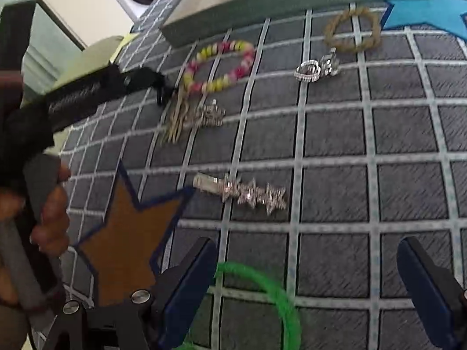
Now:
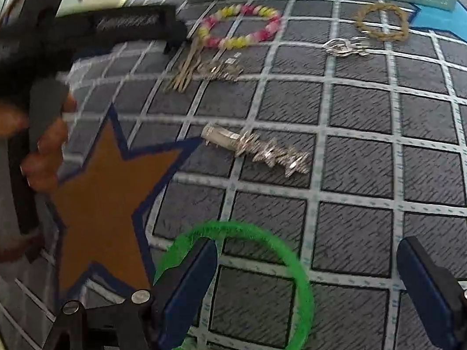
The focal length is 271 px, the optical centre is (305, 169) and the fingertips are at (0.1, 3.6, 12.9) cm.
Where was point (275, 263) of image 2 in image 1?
[265, 292]
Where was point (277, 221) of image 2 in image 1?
[264, 255]
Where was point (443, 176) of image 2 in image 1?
[422, 190]
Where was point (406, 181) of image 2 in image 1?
[382, 201]
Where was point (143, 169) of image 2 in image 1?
[153, 218]
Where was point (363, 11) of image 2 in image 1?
[333, 24]
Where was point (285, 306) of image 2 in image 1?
[277, 328]
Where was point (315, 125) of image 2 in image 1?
[291, 158]
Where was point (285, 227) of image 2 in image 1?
[271, 259]
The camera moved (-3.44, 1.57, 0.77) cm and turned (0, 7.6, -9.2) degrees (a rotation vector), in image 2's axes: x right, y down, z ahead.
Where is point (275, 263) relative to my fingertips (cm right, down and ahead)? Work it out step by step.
Match in image 1: (265, 292)
Lens distortion: noticeable, but triangulation still works here
With the camera's turn undone = (265, 292) rotated by (0, -7.6, 9.2) degrees = (207, 285)
Shift in x = 207 - 275 = -68 px
Pixels from centre = 207 - 305 = -98 px
Depth = (focal length · move right - pixels from centre · move ahead) / shift = (271 · (-3.44) - (-98) · 0.77) / (-68) = (-932.24 - (-75.46)) / (-68) = -856.78 / (-68) = 12.6 cm
Right of the camera ≈ -1.5 cm
Down from the camera ≈ 4.6 cm
Offset = (right, down, depth) - fingertips = (-1.5, 4.6, 12.6) - (0.1, 3.6, 12.9) = (-1.6, 1.0, -0.3) cm
Between the fingers? yes
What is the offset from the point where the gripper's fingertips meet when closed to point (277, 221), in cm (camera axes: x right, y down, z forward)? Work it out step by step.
Match in image 1: (264, 255)
Lens distortion: small
With the camera's turn undone = (264, 255) rotated by (0, -7.6, 9.2) degrees = (213, 247)
Shift in x = 213 - 277 = -64 px
Pixels from centre = 213 - 305 = -92 px
Depth = (focal length · move right - pixels from centre · move ahead) / shift = (271 · (-3.44) - (-92) · 0.77) / (-64) = (-932.24 - (-70.84)) / (-64) = -861.4 / (-64) = 13.5 cm
Right of the camera = (x - centre x) · depth / focal length = (277 - 305) · 13.5 / 271 = -1.4 cm
Down from the camera = (y - centre y) · depth / focal length = (221 - 169) · 13.5 / 271 = 2.6 cm
Offset = (right, down, depth) - fingertips = (-1.4, 2.6, 13.5) - (0.1, 3.6, 12.9) = (-1.5, -1.0, 0.6) cm
Between the fingers? maybe
